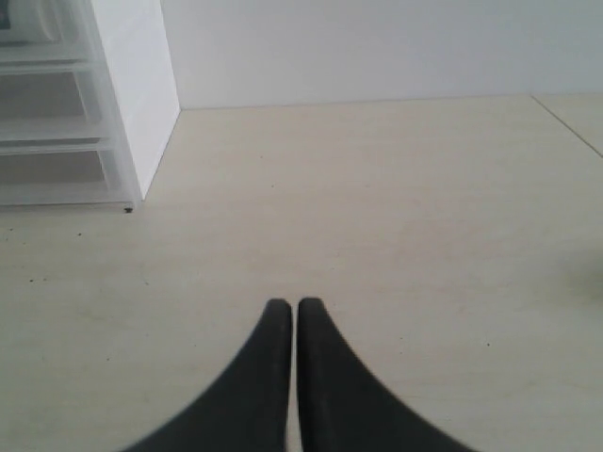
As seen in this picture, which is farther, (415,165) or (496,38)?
(496,38)

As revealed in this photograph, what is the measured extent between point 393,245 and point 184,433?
1.191 ft

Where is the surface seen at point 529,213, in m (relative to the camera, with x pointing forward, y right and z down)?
(0.444, 0.217, 0.007)

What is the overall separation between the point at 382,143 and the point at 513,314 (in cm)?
27.9

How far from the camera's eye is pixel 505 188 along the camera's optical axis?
0.480 metres

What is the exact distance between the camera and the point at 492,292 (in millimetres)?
363

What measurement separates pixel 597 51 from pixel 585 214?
0.326 meters

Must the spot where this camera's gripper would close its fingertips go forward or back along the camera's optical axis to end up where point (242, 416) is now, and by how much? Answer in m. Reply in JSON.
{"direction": "back", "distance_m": 0.053}

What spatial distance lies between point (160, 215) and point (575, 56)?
0.586 metres

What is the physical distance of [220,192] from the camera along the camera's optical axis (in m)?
0.492

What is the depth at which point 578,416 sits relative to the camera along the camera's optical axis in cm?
27.8

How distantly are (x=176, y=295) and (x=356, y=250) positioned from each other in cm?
15.6

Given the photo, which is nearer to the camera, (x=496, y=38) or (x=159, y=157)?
(x=159, y=157)

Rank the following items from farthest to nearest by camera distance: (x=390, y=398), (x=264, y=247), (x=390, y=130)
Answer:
(x=390, y=130) → (x=264, y=247) → (x=390, y=398)

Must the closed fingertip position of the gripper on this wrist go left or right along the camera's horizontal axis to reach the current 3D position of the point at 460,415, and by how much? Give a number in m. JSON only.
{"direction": "right", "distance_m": 0.097}

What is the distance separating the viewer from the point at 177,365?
31.7 cm

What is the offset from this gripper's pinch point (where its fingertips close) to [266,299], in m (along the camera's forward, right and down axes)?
(0.243, -0.026, 0.041)

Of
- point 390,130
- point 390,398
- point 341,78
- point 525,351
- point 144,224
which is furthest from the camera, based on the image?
point 341,78

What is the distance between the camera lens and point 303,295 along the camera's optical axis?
366 mm

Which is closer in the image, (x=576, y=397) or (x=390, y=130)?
(x=576, y=397)

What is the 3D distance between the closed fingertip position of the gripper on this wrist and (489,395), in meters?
0.226

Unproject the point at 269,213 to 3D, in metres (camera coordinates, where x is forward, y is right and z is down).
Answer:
(0.458, -0.030, 0.007)

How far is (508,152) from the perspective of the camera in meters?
0.541

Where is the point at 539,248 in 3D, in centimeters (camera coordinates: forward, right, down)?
(40.3, 20.6, 3.6)

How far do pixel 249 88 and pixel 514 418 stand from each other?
1.696ft

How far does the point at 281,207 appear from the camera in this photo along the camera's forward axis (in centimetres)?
46.4

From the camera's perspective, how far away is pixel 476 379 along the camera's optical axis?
0.301 meters
